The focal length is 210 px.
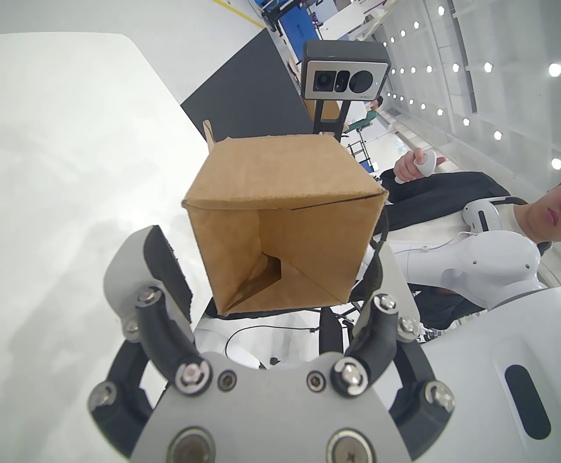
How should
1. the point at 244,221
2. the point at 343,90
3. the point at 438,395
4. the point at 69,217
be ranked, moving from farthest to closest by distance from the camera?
the point at 69,217 → the point at 343,90 → the point at 244,221 → the point at 438,395

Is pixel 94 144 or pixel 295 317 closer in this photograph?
pixel 94 144

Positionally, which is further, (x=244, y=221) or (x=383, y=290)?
(x=244, y=221)

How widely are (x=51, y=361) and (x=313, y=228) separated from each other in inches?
14.52

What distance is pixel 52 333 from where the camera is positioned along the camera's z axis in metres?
0.249

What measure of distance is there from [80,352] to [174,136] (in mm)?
486

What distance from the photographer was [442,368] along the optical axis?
255 millimetres

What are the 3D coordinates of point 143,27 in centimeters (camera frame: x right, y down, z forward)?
(-100.9, -160.5, 147.5)

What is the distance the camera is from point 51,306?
0.256 meters

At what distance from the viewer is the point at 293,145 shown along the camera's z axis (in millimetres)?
126

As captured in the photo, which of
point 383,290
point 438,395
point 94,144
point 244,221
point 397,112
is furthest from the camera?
point 397,112

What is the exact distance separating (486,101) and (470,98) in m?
0.489

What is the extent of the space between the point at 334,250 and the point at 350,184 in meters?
0.037

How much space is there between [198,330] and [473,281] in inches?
34.83

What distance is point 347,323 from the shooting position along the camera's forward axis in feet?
6.229

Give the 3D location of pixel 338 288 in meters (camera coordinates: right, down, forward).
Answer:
(0.038, 0.032, 0.124)

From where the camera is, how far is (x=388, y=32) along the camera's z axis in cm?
544.6

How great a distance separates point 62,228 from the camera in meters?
0.290

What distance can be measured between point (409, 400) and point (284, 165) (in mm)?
104

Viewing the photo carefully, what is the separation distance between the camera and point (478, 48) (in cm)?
350.9

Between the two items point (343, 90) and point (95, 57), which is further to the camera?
point (95, 57)

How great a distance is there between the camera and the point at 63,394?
9.31 inches

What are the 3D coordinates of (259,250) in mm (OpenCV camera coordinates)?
(-10, 11, 137)
